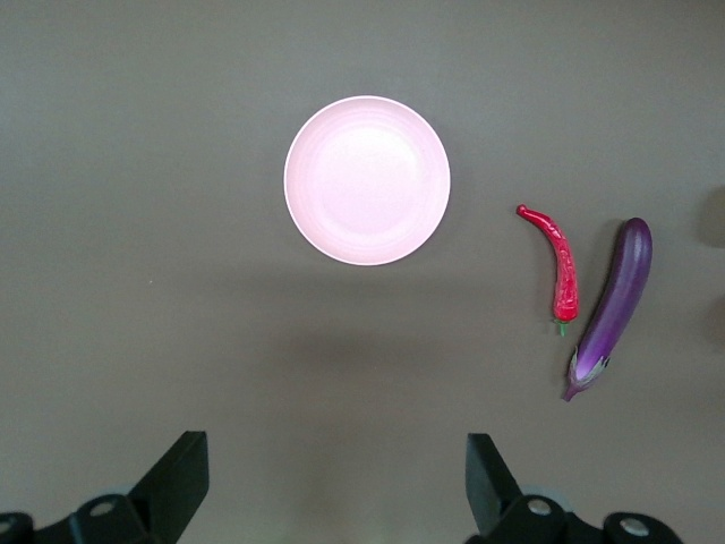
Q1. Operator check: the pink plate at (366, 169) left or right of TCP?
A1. right

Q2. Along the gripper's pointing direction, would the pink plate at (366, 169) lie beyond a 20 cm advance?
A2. yes

